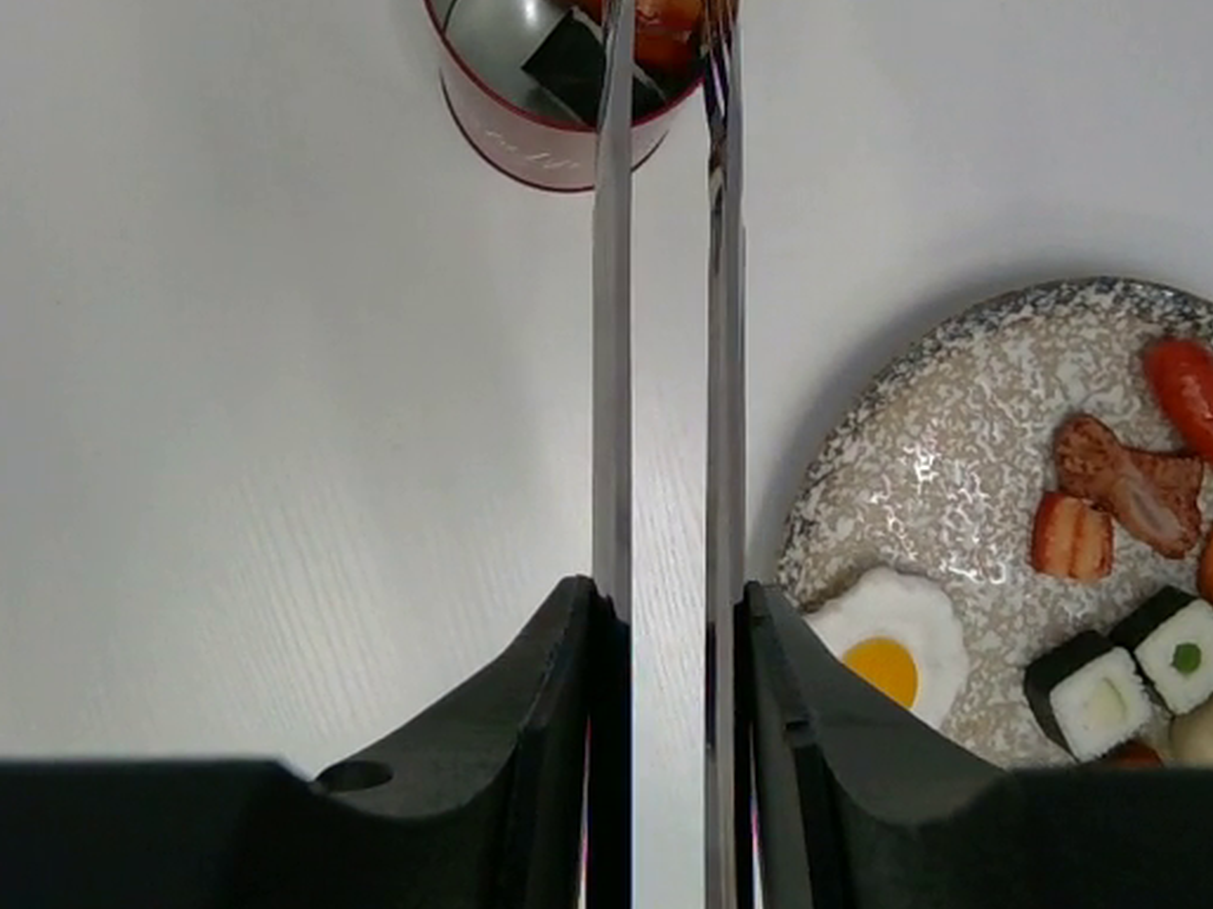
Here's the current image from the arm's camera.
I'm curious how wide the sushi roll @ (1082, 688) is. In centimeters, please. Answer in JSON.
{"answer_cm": 4}
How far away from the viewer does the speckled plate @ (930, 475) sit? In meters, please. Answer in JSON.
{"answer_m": 0.37}
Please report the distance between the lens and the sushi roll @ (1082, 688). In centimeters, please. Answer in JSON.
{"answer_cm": 37}
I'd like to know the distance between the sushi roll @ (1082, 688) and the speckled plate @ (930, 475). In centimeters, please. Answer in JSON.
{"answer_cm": 11}
